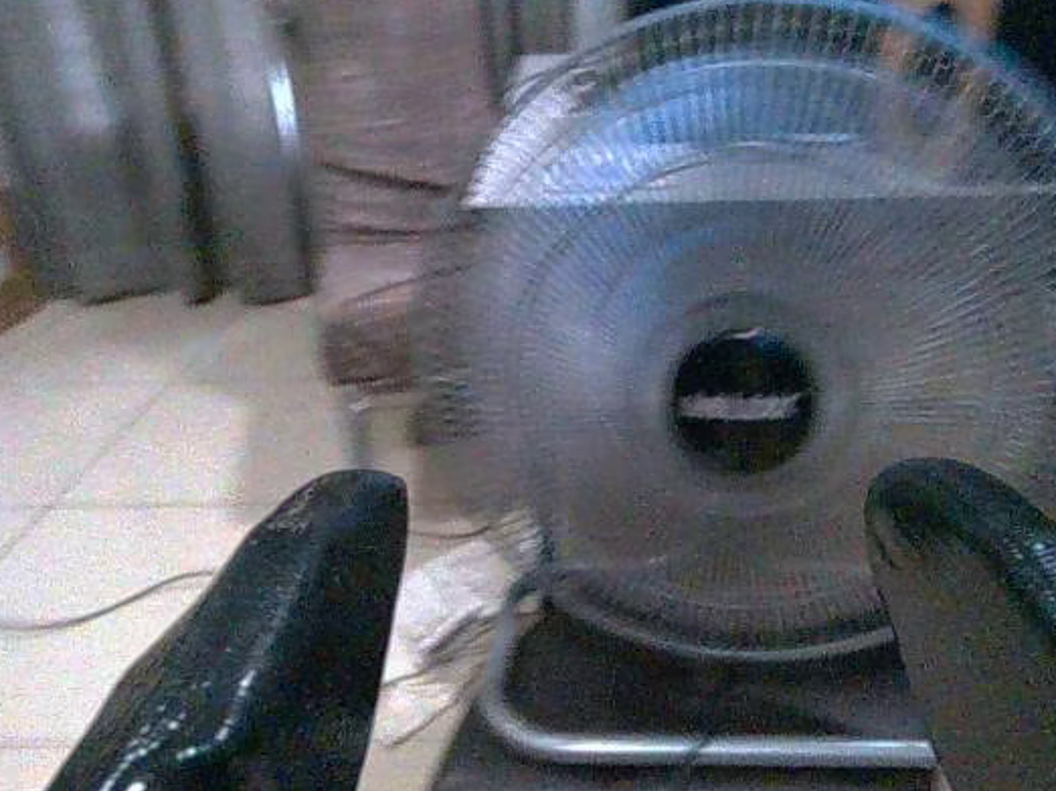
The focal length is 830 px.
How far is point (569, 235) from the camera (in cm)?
51.9
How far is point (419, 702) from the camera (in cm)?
100.2
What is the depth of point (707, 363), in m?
0.498
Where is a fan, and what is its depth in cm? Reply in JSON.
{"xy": [785, 247], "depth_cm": 48.9}
